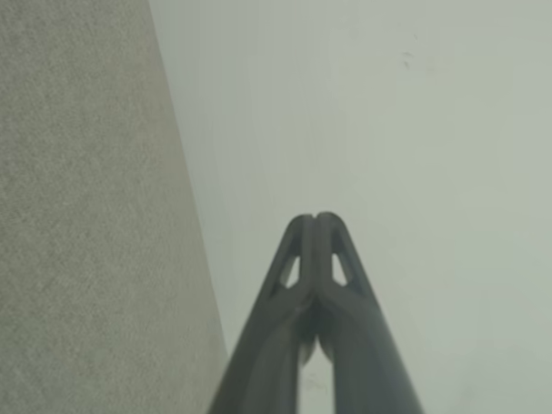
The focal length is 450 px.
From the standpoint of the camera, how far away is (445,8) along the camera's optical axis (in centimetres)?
52.2

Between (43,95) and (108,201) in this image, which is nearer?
(43,95)

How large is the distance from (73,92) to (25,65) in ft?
0.128

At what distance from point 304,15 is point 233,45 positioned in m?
0.098

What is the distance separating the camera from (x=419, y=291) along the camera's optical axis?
0.795 m

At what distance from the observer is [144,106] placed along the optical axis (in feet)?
1.159

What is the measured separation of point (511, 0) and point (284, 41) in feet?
0.944

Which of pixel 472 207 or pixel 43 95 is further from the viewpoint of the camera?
pixel 472 207

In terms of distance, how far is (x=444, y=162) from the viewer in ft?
2.108

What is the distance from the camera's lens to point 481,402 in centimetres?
95.0

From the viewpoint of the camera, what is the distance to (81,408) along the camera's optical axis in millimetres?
258

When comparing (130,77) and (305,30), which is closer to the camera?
(130,77)

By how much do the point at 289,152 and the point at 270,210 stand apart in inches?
4.37

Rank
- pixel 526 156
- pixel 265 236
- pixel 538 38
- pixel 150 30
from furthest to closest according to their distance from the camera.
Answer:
1. pixel 265 236
2. pixel 526 156
3. pixel 538 38
4. pixel 150 30

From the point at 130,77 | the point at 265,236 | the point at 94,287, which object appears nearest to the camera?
the point at 94,287

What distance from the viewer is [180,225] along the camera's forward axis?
429mm

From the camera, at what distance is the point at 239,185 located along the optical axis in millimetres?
698

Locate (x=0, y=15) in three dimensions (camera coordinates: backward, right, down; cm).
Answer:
(-20.0, -11.7, -8.2)

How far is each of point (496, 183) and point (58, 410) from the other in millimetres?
623

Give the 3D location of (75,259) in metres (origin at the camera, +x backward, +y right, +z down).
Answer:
(-0.253, -0.106, 0.028)

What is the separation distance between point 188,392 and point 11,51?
0.334m

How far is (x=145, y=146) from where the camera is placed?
35.2 centimetres

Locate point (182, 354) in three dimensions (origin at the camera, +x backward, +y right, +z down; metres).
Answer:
(-0.421, -0.084, 0.132)
